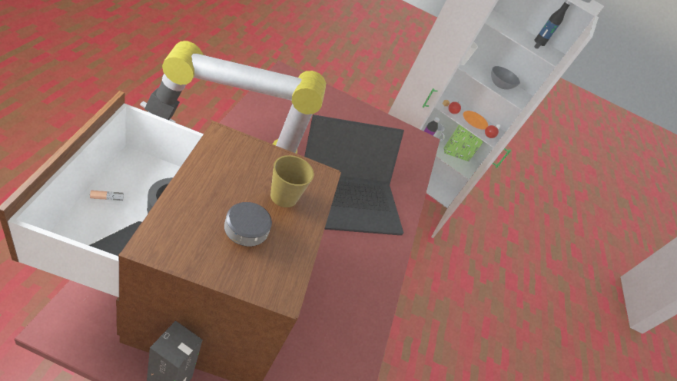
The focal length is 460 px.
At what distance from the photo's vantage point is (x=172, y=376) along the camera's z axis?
85.9 cm

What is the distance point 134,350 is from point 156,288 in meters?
0.279

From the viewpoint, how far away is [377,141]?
1549mm

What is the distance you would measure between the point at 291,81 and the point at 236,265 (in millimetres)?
518

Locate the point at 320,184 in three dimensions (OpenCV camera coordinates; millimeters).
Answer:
(-41, -13, 1036)

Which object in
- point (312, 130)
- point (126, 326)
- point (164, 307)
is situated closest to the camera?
point (164, 307)

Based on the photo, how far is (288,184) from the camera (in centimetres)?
89.3

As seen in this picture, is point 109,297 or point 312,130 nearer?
point 109,297

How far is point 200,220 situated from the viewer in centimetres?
87.0

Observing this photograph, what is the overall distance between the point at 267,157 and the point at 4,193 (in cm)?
162.1

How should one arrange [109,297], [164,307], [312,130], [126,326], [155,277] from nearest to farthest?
[155,277], [164,307], [126,326], [109,297], [312,130]

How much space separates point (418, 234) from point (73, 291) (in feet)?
6.383

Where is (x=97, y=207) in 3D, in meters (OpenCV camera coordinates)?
(-0.520, 0.036, 1.004)

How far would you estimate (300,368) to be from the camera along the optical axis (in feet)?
3.592

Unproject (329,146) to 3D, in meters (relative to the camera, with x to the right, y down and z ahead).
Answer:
(-0.030, -0.143, 1.506)

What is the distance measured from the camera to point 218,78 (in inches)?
45.31

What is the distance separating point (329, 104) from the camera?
6.054 feet

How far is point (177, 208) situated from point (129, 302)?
0.198 m

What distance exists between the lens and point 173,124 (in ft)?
3.503

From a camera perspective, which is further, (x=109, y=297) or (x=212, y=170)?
(x=109, y=297)

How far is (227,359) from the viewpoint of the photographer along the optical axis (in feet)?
3.130

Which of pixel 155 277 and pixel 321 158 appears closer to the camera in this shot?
pixel 155 277

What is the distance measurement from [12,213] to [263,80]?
0.598 metres
